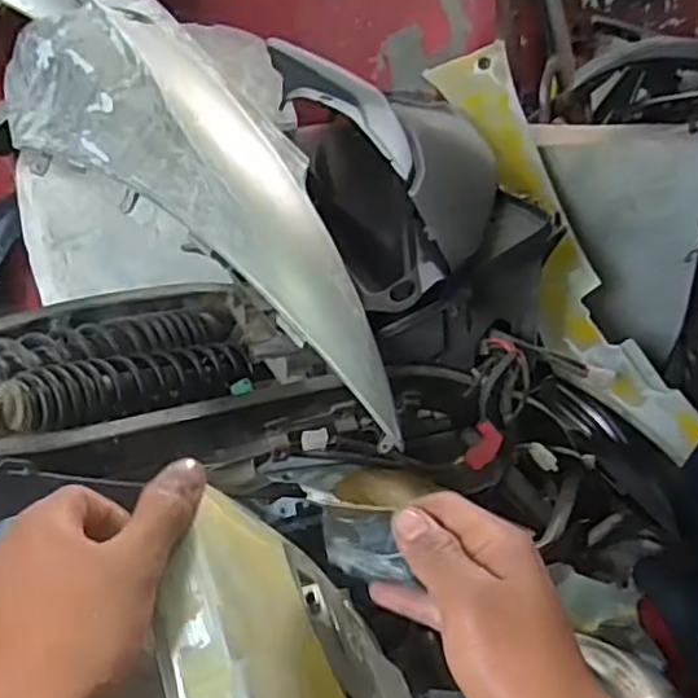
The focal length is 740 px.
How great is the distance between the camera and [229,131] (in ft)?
2.243

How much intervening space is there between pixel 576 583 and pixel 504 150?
0.545 meters

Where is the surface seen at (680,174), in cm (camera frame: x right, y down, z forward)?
(46.2, -24.0, 105.6)

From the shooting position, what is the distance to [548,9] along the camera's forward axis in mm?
1329

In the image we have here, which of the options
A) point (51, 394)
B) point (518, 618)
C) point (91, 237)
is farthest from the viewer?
point (91, 237)

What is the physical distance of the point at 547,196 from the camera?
93.3cm

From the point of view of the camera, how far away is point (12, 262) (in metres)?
1.083

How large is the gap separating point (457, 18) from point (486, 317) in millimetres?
1103

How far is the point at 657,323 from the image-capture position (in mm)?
1142

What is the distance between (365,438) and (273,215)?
209mm

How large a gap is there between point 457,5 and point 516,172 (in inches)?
31.68

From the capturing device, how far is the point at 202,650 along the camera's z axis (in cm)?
30.3

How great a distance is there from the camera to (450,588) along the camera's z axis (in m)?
0.305

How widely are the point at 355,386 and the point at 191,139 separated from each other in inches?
10.19

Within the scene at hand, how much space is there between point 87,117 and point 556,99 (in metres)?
0.905

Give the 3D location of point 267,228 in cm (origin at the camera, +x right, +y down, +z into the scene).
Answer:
(-6.8, -9.8, 63.4)

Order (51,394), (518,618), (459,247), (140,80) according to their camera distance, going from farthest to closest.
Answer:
(140,80) > (459,247) > (51,394) > (518,618)

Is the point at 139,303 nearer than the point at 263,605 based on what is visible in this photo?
No

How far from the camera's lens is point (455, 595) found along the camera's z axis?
302 mm

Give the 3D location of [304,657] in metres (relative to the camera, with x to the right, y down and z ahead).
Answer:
(-0.021, 0.147, 0.340)

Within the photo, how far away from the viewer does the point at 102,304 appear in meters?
0.757

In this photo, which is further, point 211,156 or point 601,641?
point 601,641

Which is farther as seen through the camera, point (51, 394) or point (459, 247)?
point (459, 247)
